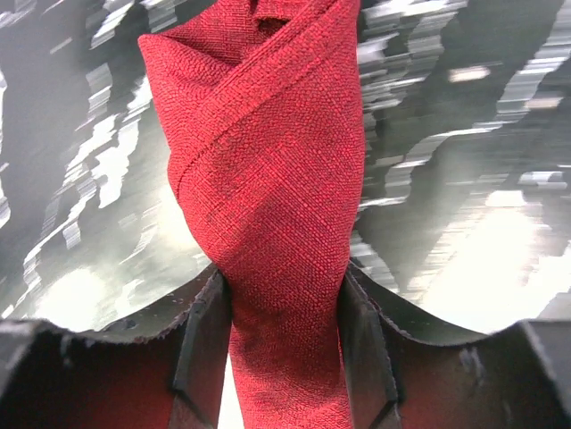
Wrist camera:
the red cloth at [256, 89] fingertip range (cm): 8
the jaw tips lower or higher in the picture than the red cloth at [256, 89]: lower
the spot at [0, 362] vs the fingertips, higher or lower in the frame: lower
